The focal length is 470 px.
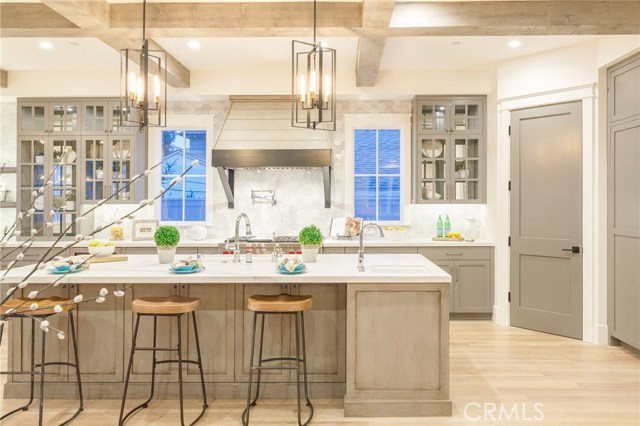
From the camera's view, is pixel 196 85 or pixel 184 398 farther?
pixel 196 85

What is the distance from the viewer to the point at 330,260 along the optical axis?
3.80 metres

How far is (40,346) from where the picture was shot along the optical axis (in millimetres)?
3314

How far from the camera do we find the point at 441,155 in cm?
582

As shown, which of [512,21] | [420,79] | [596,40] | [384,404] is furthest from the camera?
[420,79]

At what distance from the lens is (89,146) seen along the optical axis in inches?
233

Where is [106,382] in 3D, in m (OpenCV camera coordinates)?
(-1.53, 1.21, 3.34)

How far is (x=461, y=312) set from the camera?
18.4 ft

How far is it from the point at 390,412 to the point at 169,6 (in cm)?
353

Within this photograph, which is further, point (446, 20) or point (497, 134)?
point (497, 134)

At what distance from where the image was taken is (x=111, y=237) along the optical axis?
6.02 m

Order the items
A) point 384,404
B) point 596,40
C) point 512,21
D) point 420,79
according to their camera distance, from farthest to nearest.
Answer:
point 420,79
point 596,40
point 512,21
point 384,404

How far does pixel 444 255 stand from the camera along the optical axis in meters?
5.58

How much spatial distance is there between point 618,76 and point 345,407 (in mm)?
3995

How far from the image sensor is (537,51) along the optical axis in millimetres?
5074

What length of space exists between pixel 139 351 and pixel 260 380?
2.94 feet

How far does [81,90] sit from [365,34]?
12.7 feet

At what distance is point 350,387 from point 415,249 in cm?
277

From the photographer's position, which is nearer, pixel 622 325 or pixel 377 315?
pixel 377 315

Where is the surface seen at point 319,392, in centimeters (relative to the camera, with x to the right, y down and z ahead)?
(0, 128, 333)

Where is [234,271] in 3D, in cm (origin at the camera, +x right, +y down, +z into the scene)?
(-59, 40, 321)

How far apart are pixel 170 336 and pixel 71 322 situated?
65cm

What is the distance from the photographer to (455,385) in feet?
11.7
